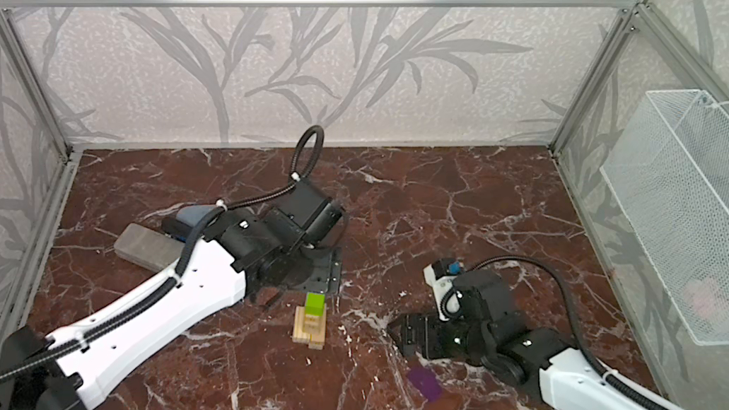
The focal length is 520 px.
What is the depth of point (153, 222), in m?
1.104
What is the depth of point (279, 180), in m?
1.181
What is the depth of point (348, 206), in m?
1.134
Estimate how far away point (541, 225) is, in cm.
110.1
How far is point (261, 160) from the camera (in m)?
1.218
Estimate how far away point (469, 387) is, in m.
0.882
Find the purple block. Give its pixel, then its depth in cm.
(423, 378), 88.6 cm
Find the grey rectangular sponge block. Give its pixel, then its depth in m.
(148, 247), 1.023 m
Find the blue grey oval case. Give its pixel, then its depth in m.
(191, 215), 1.075 m
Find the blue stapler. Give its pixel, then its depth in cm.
(177, 228), 104.6 cm
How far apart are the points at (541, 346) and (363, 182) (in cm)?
61.5
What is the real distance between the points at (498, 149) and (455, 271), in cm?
57.4
